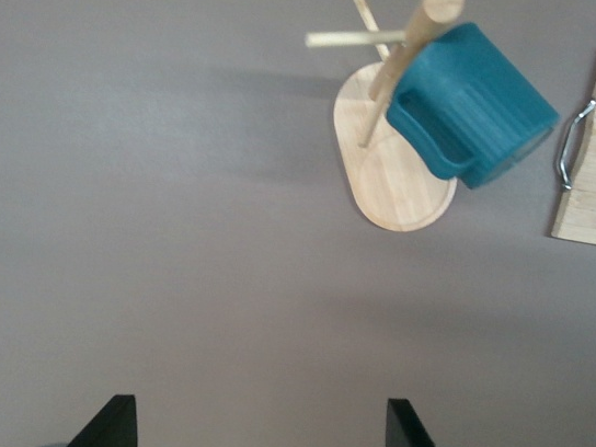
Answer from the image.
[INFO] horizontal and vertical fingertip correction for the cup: Right 12.9 cm; up 15.3 cm.
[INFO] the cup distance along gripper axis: 13.1 cm.
